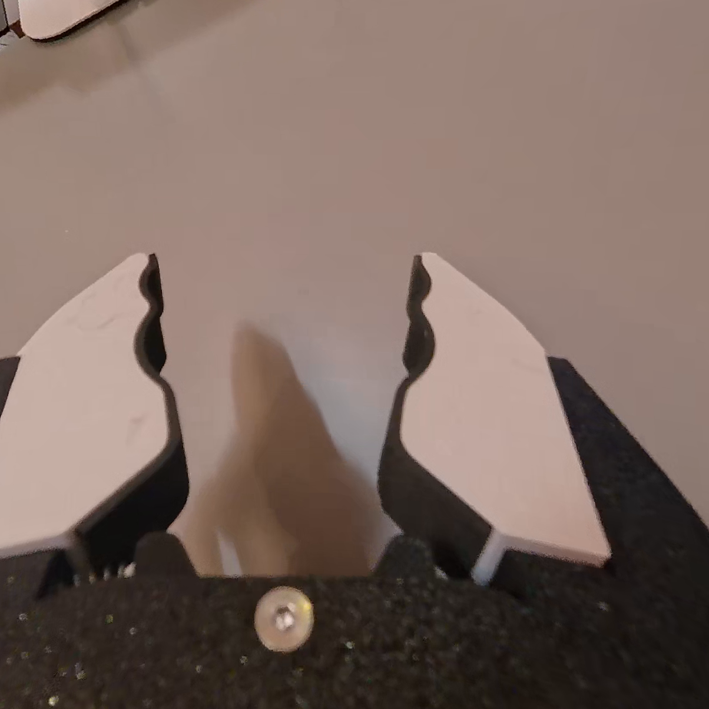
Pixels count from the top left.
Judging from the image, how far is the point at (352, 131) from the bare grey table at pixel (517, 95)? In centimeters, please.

6.3 centimeters

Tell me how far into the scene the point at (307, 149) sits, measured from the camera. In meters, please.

0.190 meters

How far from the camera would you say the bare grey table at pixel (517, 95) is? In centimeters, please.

17.9 centimeters

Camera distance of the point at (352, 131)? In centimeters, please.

18.8 centimeters

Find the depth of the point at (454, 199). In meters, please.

0.173 meters

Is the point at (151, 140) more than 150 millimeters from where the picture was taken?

Yes

